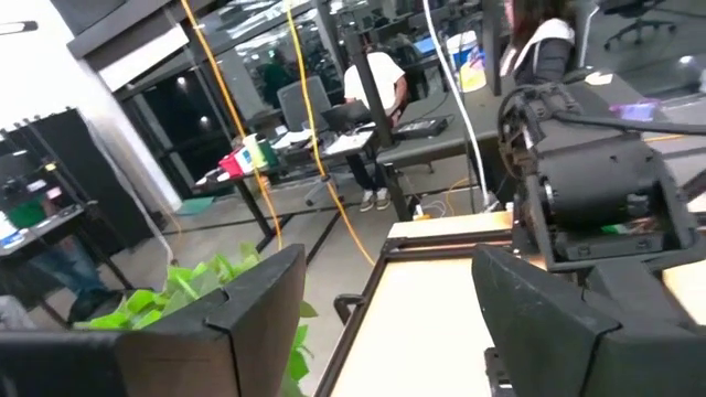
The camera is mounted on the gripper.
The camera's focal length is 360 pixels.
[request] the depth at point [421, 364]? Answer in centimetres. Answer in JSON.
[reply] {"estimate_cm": 63.3}
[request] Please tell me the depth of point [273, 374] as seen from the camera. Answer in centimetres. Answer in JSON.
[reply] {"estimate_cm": 8.0}
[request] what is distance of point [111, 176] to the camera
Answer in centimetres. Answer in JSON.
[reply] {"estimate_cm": 441.0}
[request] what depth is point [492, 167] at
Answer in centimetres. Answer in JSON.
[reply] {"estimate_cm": 112.0}
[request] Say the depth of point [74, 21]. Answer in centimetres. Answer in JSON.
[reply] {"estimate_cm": 408.6}
